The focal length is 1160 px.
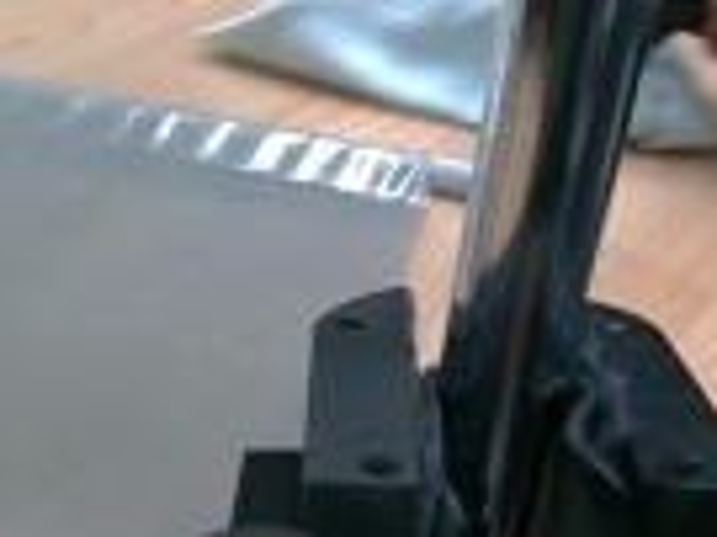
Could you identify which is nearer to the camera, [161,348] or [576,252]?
[576,252]

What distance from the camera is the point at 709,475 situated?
7.8 cm

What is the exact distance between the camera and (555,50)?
0.08m

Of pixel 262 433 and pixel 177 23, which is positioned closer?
pixel 262 433

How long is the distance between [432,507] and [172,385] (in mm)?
187

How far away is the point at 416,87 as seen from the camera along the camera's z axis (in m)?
0.44

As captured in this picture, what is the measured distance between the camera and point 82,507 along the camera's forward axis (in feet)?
0.74

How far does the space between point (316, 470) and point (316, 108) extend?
34.6 centimetres

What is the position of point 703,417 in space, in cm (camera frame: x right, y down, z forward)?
(2.6, 1.1, 8.7)

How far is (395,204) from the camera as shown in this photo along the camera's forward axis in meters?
0.36

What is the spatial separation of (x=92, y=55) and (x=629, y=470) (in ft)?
1.26

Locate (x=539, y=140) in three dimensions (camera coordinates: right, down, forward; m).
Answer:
(0.013, -0.009, 0.085)

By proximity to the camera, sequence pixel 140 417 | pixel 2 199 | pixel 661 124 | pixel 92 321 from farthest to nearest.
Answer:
pixel 661 124 > pixel 2 199 > pixel 92 321 > pixel 140 417

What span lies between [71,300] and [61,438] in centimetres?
5.6

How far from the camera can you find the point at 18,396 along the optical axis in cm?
25.4

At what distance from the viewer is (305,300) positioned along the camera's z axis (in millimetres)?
304

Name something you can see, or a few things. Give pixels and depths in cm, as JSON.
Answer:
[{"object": "shiny post", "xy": [576, 82], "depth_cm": 8.3}]

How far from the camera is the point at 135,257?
1.023ft
